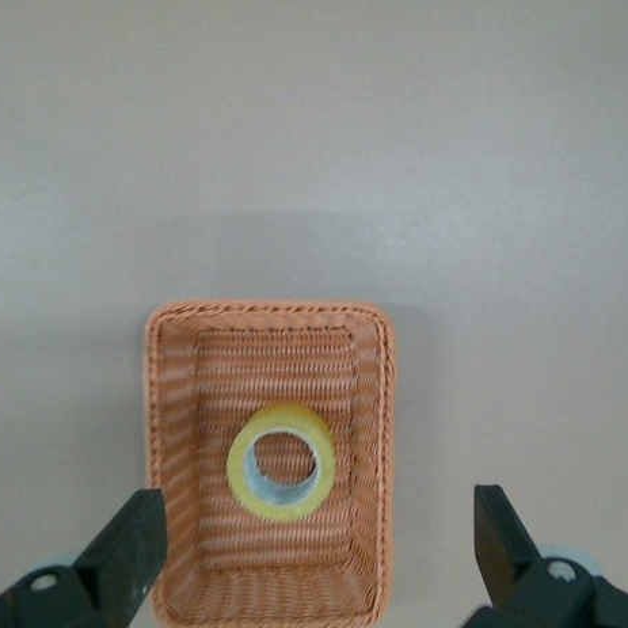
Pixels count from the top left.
Going straight from the basket located at (223, 357) to the tape located at (280, 502) covers sixteen centimetres.
From the image, the width of the tape is estimated at eleven centimetres.
The camera is separated from the tape by fifty-five centimetres.
